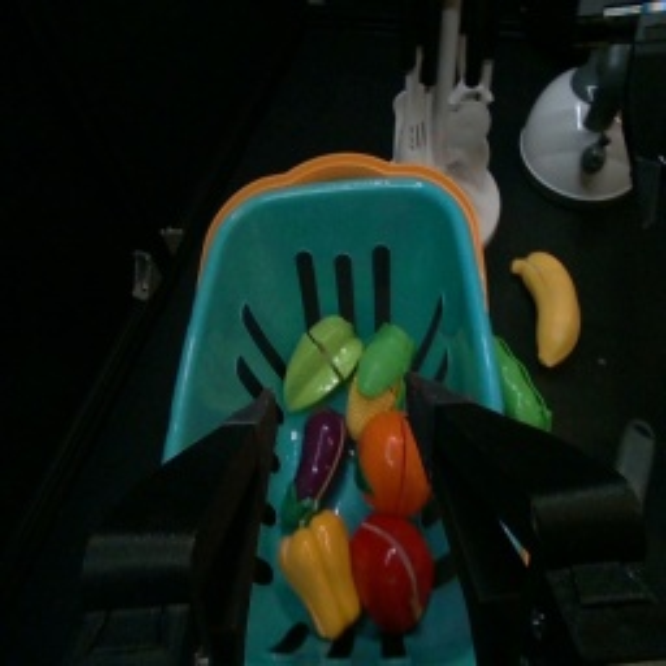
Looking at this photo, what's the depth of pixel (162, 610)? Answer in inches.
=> 2.7
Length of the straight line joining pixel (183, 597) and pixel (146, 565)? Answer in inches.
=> 0.3
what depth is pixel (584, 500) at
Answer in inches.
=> 2.9
